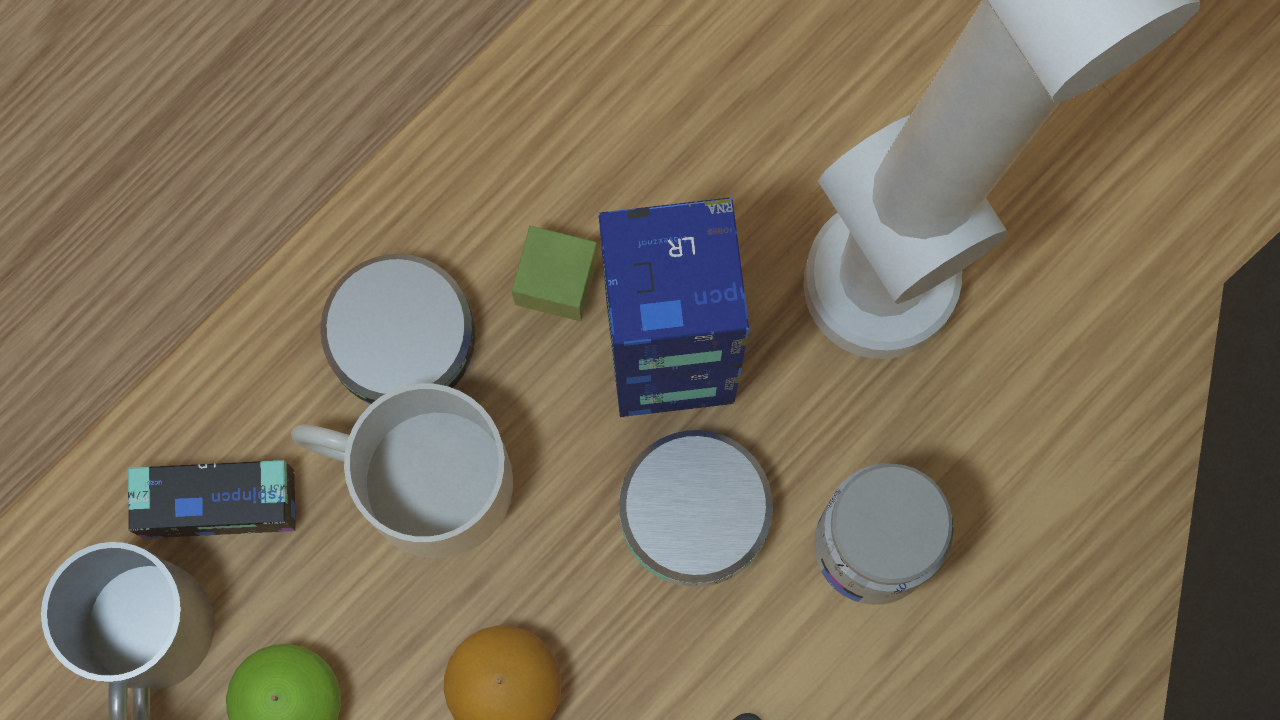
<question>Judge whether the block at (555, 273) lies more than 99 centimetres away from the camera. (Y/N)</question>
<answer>Y</answer>
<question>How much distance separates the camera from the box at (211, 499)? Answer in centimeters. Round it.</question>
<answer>137</answer>
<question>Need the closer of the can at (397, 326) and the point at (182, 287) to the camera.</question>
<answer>can at (397, 326)</answer>
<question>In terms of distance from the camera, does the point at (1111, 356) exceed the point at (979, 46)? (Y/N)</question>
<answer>Y</answer>
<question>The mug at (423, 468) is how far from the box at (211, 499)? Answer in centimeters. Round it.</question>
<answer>12</answer>
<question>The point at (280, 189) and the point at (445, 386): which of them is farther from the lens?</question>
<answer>point at (280, 189)</answer>
